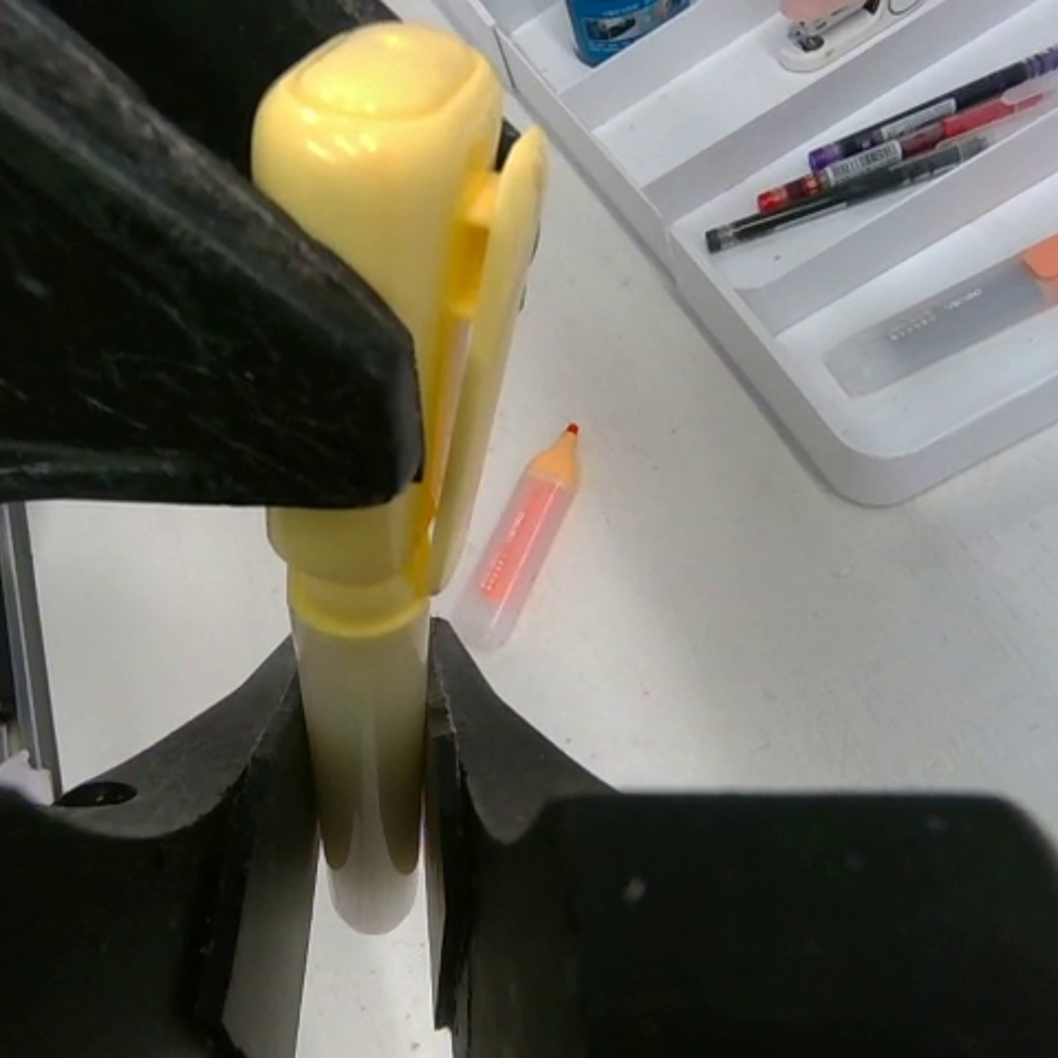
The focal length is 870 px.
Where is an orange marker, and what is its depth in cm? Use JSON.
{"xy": [519, 543], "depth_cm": 36.0}
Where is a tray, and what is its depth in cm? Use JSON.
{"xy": [858, 459], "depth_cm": 29.6}
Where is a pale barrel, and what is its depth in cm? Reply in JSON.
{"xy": [369, 728], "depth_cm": 9.8}
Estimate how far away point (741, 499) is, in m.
0.34
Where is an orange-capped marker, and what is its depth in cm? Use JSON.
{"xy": [997, 292], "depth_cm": 32.1}
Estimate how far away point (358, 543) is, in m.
0.08
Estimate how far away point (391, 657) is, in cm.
9.0
